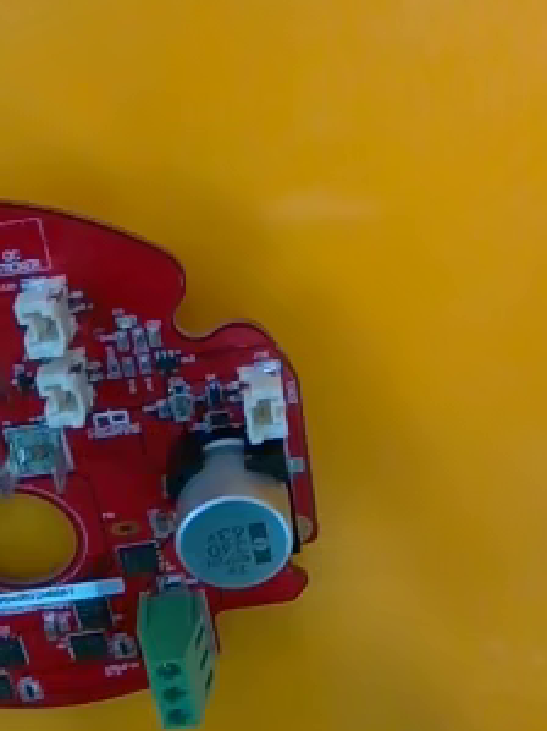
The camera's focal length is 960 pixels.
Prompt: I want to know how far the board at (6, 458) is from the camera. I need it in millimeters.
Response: The board at (6, 458) is at a depth of 136 millimeters.

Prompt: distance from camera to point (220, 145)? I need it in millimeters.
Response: Point (220, 145) has a depth from the camera of 135 millimeters.

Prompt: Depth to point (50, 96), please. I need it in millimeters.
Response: Looking through the camera, point (50, 96) is about 132 millimeters away.

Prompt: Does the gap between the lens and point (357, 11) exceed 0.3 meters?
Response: No

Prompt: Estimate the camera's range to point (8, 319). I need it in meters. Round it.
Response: In this image, the depth of point (8, 319) is roughly 0.13 meters.

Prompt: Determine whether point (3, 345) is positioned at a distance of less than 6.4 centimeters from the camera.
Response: No

